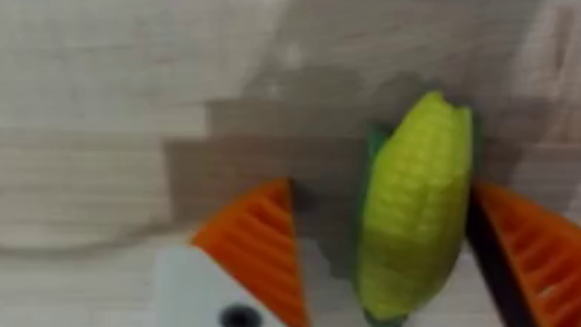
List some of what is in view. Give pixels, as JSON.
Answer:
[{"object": "small yellow corn cob", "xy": [413, 207]}]

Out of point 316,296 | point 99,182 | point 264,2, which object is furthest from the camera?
point 316,296

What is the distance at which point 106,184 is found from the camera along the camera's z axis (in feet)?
0.571

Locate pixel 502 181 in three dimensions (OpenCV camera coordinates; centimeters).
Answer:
(7.0, 0.6, 18.4)

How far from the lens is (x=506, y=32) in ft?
0.518

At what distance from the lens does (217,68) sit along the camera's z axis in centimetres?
15.7

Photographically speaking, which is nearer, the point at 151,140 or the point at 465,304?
the point at 151,140

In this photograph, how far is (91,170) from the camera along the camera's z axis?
0.561 feet

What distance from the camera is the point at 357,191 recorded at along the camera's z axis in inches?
7.13

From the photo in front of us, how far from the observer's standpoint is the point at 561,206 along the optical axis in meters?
0.199

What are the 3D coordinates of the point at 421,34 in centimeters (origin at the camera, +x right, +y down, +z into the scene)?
(3.6, -3.6, 15.6)

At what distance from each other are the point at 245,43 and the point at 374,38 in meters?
0.036

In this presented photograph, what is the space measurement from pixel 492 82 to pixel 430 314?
0.101 m

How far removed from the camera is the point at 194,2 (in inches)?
5.77

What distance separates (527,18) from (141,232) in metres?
0.137

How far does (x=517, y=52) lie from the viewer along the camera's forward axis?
0.161m

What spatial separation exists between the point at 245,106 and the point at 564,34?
0.301ft

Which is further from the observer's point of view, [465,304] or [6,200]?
[465,304]
